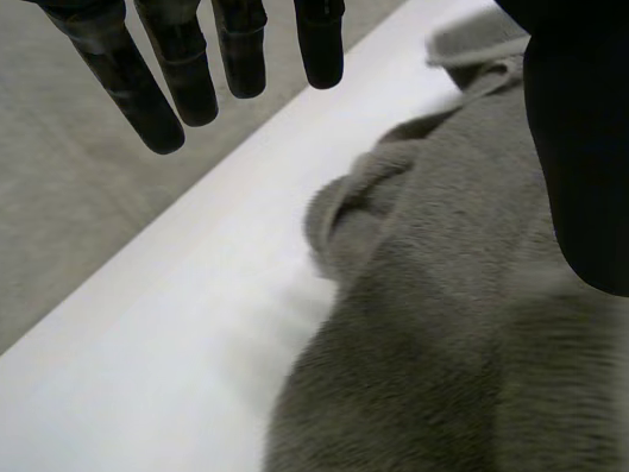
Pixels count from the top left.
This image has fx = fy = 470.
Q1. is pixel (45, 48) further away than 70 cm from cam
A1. nope

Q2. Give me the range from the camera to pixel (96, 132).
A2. 60.5 cm

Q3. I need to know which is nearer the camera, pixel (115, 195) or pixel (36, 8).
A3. pixel (36, 8)

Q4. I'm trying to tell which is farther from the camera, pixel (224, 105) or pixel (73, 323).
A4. pixel (224, 105)

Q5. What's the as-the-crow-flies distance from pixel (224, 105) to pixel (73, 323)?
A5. 35.7 cm

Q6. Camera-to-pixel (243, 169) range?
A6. 62.5 cm

